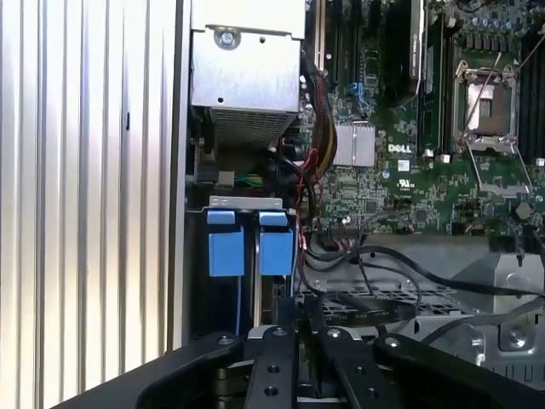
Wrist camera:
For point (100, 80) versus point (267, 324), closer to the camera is point (267, 324).
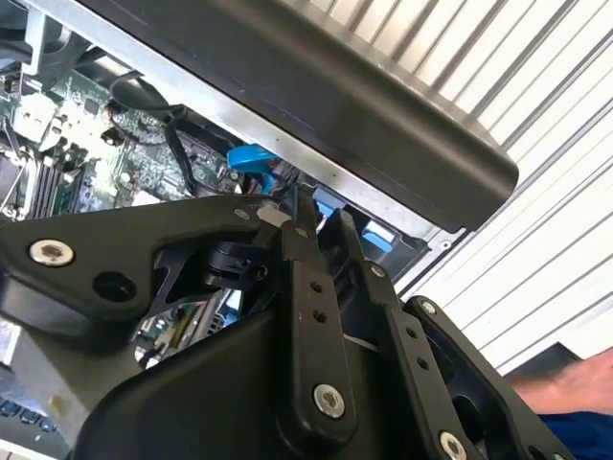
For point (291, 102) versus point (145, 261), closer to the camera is point (145, 261).
